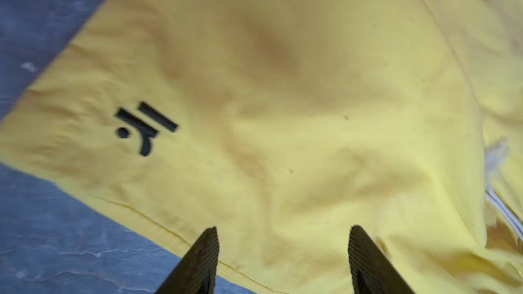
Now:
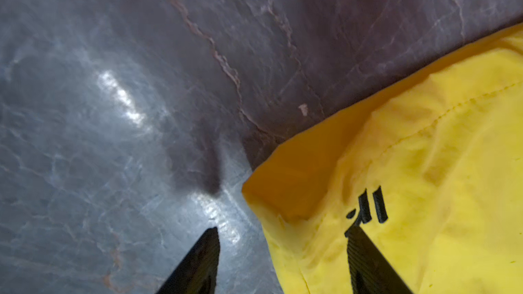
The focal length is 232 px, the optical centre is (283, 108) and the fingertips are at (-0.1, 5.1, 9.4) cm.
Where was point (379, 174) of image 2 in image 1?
[132, 91]
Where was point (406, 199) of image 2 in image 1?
[187, 102]
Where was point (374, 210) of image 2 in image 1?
[155, 123]
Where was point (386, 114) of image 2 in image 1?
[89, 38]
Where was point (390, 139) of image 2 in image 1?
[119, 58]
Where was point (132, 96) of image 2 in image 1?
out of view
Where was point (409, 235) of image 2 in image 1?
[215, 130]
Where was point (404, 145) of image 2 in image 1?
[141, 58]
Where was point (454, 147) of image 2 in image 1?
[192, 42]
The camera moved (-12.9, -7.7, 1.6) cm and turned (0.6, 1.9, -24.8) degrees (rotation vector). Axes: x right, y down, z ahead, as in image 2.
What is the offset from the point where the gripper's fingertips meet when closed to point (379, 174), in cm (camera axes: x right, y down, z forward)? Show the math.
Match in image 1: (132, 91)
Lens distortion: small
Corrected for the turn = (132, 91) rotated by (-0.6, -1.9, 24.8) degrees = (143, 28)
Shift in x = 143 − 379 = -236 px
Pixels from centre = 143 − 283 = -140 px
Depth = (focal length × move right − pixels from centre × move ahead) ÷ shift = (232 × (-12.9) − (-140) × 1.6) ÷ (-236) = (-2992.8 − (-224)) ÷ (-236) = -2768.8 ÷ (-236) = 11.7 cm
Right of the camera ≈ 4.9 cm
Down from the camera ≈ 3.1 cm
From the fingertips = (right, down, depth) − fingertips = (4.9, 3.1, 11.7) − (-0.1, 5.1, 9.4) = (5.0, -2.0, 2.3) cm
Would the fingertips close on that exact spot? no
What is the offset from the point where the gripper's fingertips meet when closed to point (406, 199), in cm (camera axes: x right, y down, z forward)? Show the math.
Match in image 1: (187, 102)
Lens distortion: small
Corrected for the turn = (187, 102) rotated by (-0.6, -1.9, 24.8) degrees = (189, 62)
Shift in x = 189 − 406 = -217 px
Pixels from centre = 189 − 283 = -94 px
Depth = (focal length × move right − pixels from centre × move ahead) ÷ shift = (232 × (-12.9) − (-94) × 1.6) ÷ (-217) = (-2992.8 − (-150.4)) ÷ (-217) = -2842.4 ÷ (-217) = 13.1 cm
Right of the camera ≈ 7.0 cm
Down from the camera ≈ 4.9 cm
From the fingertips = (right, down, depth) − fingertips = (7.0, 4.9, 13.1) − (-0.1, 5.1, 9.4) = (7.1, -0.2, 3.7) cm
Would the fingertips close on that exact spot? no
